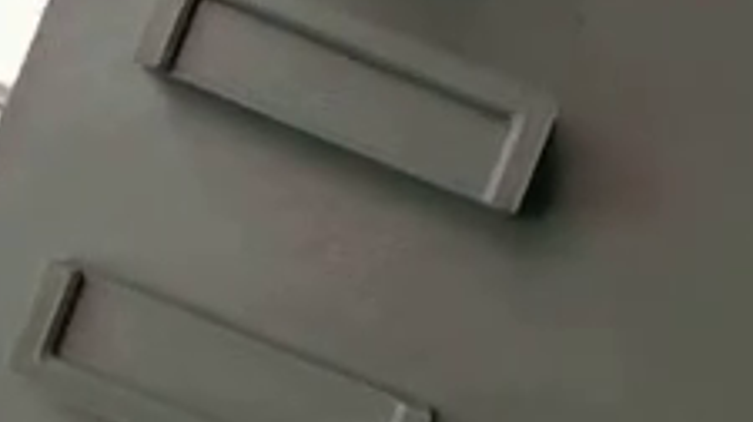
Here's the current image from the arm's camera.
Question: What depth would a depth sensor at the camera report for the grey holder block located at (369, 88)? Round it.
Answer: 19 cm

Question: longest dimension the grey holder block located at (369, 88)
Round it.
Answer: 6 cm

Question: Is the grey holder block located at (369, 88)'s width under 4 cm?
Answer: Yes

